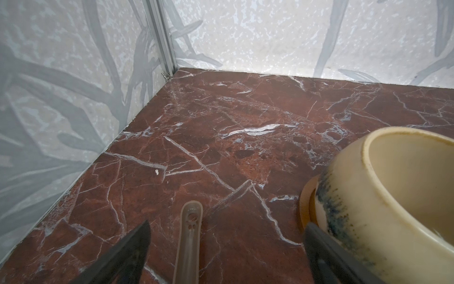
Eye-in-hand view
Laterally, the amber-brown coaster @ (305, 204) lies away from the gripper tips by 9cm right.
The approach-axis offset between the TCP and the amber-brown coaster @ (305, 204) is 6cm.
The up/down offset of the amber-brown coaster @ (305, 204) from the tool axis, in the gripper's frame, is 4cm down.
